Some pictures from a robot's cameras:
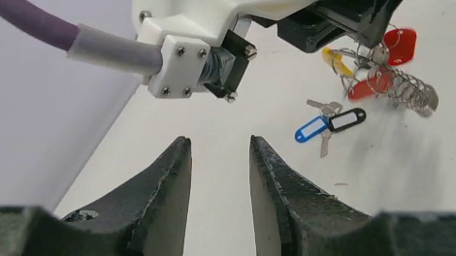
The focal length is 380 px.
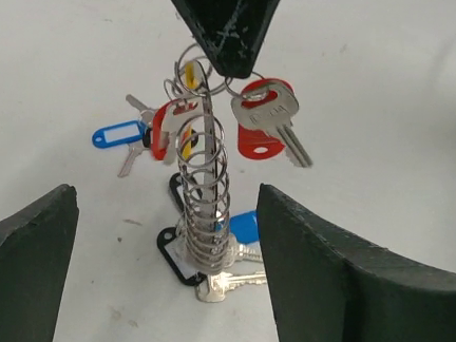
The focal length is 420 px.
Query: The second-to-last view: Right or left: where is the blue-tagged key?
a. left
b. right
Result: b.
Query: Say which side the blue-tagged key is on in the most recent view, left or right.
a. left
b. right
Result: a.
